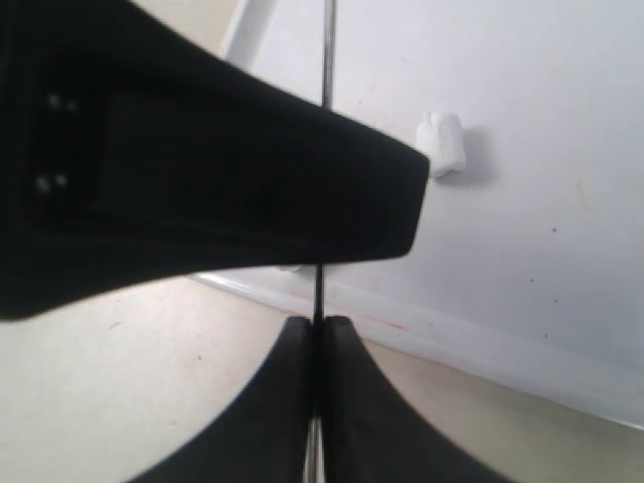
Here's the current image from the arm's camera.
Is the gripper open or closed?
Closed on a thin stick.
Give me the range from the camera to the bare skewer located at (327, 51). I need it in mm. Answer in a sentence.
Seen from the camera, the bare skewer located at (327, 51) lies at a depth of 256 mm.
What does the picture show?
A black gripper holds a thin stick over a white tray with a small white piece on it, on a beige surface.
